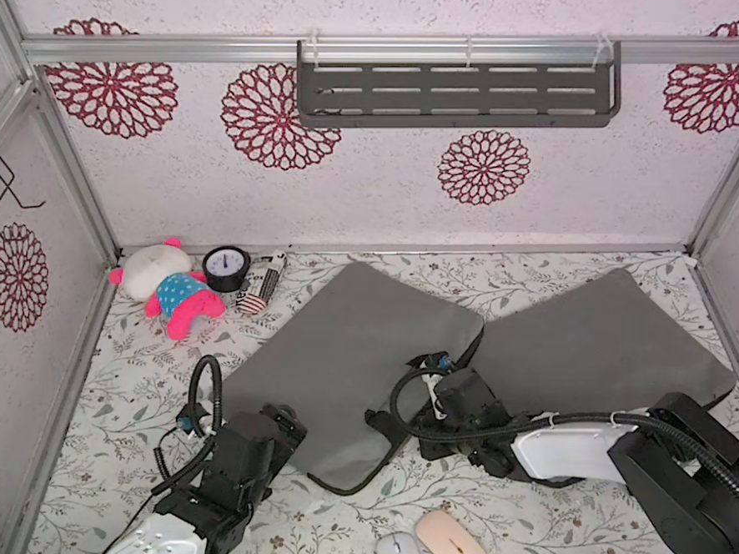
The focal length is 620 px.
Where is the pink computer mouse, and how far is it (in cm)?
(449, 542), 85.0 cm
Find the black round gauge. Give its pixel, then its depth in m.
(226, 266), 1.177 m
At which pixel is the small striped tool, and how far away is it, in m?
(253, 301), 1.114 m
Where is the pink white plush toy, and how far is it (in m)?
(162, 275), 1.101 m
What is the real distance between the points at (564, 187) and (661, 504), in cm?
77.6
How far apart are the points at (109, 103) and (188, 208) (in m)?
0.235
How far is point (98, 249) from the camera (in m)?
1.236
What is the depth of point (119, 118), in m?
1.051
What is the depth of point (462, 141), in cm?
110.3
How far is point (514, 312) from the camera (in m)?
1.148
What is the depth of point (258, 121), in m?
1.062
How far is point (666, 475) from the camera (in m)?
0.509
